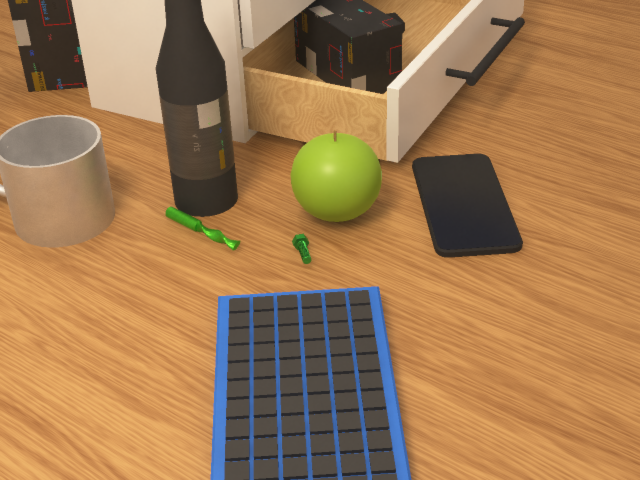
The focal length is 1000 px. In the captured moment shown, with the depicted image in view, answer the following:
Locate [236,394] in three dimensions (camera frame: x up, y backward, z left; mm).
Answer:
(-109, -708, 59)

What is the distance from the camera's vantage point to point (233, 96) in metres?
1.001

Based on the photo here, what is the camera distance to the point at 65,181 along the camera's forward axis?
0.855 metres

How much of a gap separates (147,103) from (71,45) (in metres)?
0.127

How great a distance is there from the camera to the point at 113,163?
1.004 meters

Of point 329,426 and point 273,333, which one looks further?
point 273,333

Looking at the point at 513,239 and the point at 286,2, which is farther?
the point at 286,2

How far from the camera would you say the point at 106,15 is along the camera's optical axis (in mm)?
1021

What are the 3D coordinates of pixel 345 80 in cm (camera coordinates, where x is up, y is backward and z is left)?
(17.0, -106.4, -2.7)

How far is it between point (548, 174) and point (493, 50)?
0.173 metres

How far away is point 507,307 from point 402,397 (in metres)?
0.134

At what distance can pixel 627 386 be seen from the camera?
725mm

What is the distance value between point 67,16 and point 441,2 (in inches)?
18.65

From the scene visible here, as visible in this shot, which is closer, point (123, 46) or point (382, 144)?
point (382, 144)

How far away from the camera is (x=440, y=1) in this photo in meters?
1.279

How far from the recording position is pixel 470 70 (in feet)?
3.631

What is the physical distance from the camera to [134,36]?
101.9 centimetres
